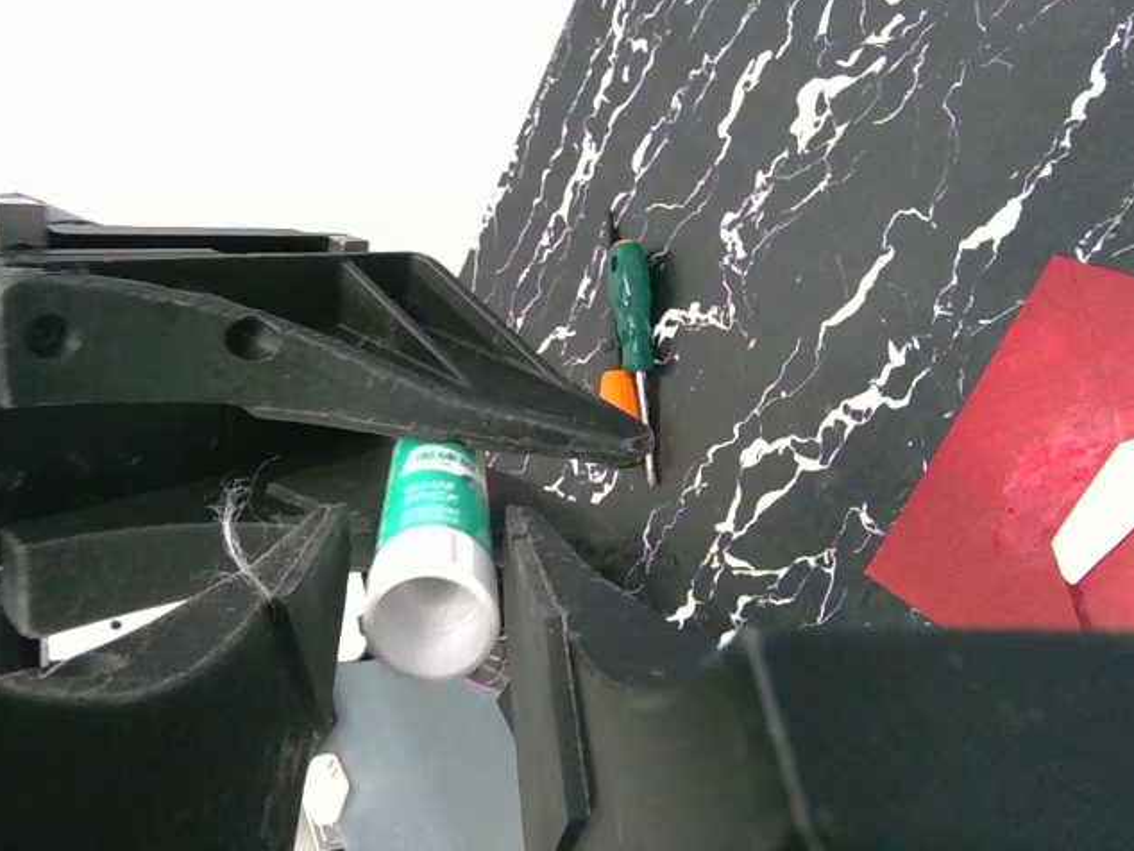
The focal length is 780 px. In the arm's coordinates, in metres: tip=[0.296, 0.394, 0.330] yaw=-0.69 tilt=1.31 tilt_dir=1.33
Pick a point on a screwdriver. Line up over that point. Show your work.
Screwdriver: at (626, 256)
Going straight down, the gripper lands at: (1076, 539)
Offset right in the picture ≈ -0.215 m
Offset up in the picture ≈ 0.192 m
Picture right, in the arm's axes = (cos(yaw), sin(yaw)) = (cos(-0.69), sin(-0.69)) = (0.771, -0.637)
Picture up, in the arm's axes = (-sin(yaw), cos(yaw)) = (0.637, 0.771)
Move = offset right * picture right + offset up * picture up = -0.215 * (0.771, -0.637) + 0.192 * (0.637, 0.771) = (-0.043, 0.285) m
Goal = tip + move = (0.296, 0.394) + (-0.043, 0.285) = (0.253, 0.679) m
Length of the move = sqrt((-0.043)^2 + 0.285^2) = 0.288 m
Lined up before moving (within 0.02 m)? 0.288 >= 0.02, so no
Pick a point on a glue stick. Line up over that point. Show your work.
Glue stick: at (431, 583)
Going straight down, the gripper lands at: (1076, 539)
Offset right in the picture ≈ 0.013 m (as if seen from straight overhead; perspective puts the point's pixel left of the landing spot)
Offset up in the picture ≈ -0.011 m
Picture right, in the arm's axes = (cos(yaw), sin(yaw)) = (cos(-0.69), sin(-0.69)) = (0.771, -0.637)
Picture up, in the arm's axes = (-sin(yaw), cos(yaw)) = (0.637, 0.771)
Move = offset right * picture right + offset up * picture up = 0.013 * (0.771, -0.637) + (-0.011) * (0.637, 0.771) = (0.003, -0.017) m
Goal = tip + move = (0.296, 0.394) + (0.003, -0.017) = (0.299, 0.377) m
Length of the move = sqrt(0.003^2 + (-0.017)^2) = 0.017 m
Lined up before moving (within 0.02 m)? 0.017 < 0.02, so yes
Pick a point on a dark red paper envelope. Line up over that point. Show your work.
Dark red paper envelope: at (1100, 378)
Going straight down, the gripper lands at: (1076, 539)
Offset right in the picture ≈ 0.016 m
Offset up in the picture ≈ 0.064 m
Picture right, in the arm's axes = (cos(yaw), sin(yaw)) = (cos(-0.69), sin(-0.69)) = (0.771, -0.637)
Picture up, in the arm's axes = (-sin(yaw), cos(yaw)) = (0.637, 0.771)
Move = offset right * picture right + offset up * picture up = 0.016 * (0.771, -0.637) + 0.064 * (0.637, 0.771) = (0.053, 0.039) m
Goal = tip + move = (0.296, 0.394) + (0.053, 0.039) = (0.349, 0.433) m
Length of the move = sqrt(0.053^2 + 0.039^2) = 0.066 m
Lined up before moving (within 0.02 m)? 0.066 >= 0.02, so no
